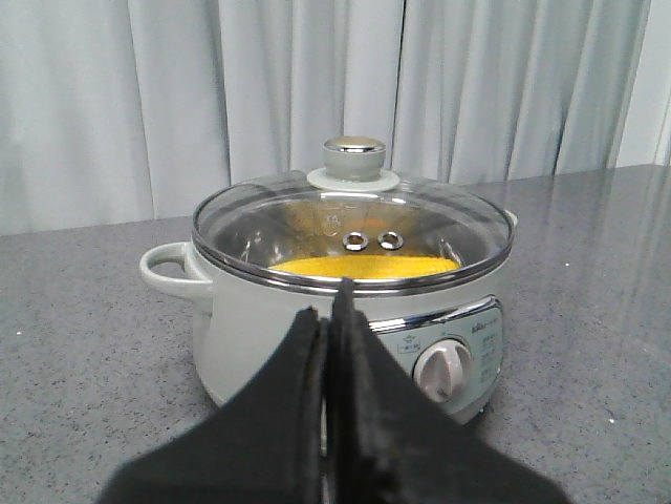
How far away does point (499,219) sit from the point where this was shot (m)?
Roughly 0.373 m
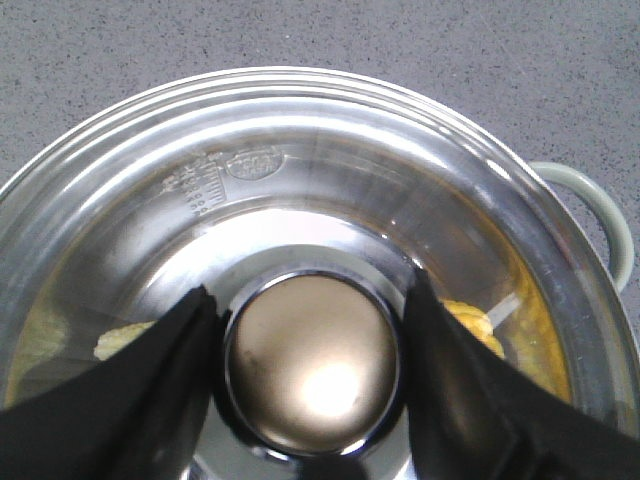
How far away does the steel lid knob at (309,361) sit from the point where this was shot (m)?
Roughly 0.104 m
